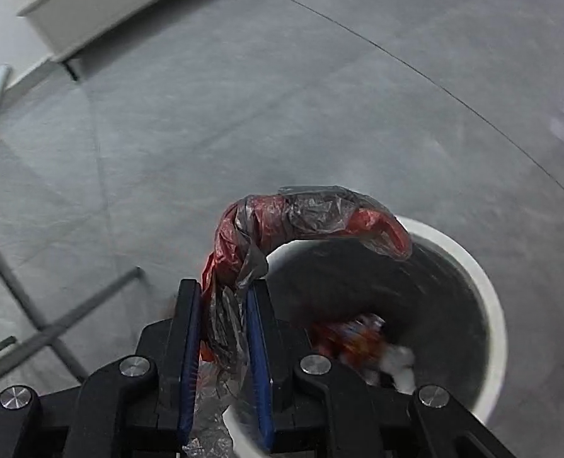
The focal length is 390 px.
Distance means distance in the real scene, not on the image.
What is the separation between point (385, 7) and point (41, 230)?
119.4 cm

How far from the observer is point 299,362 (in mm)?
88

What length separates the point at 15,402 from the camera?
0.06 meters

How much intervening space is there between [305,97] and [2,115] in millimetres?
1622

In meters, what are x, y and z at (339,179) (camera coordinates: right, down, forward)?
(0.110, -0.093, 0.731)

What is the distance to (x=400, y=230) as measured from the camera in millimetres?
126

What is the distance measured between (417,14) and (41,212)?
123.5cm

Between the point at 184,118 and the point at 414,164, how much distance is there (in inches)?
23.91

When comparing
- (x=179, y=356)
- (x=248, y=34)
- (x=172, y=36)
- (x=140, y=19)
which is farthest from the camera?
(x=140, y=19)

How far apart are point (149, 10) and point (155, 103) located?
32.65 inches

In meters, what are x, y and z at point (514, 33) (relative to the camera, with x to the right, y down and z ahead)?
(0.641, -0.486, 0.796)

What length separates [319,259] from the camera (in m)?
0.39

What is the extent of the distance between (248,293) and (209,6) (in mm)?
1549

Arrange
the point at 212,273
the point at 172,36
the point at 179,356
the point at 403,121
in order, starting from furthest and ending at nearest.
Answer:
the point at 172,36 → the point at 403,121 → the point at 212,273 → the point at 179,356

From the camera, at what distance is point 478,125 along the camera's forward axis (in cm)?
69.5

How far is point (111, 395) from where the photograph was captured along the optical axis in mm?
69

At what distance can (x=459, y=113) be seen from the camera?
725 mm

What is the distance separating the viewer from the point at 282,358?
0.09 metres

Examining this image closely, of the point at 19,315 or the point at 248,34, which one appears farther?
the point at 248,34

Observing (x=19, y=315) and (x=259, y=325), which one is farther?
(x=19, y=315)

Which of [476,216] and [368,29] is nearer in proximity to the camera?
[476,216]

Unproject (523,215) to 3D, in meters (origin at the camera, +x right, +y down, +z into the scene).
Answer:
(0.420, -0.012, 0.577)

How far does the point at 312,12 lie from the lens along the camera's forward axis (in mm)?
1091
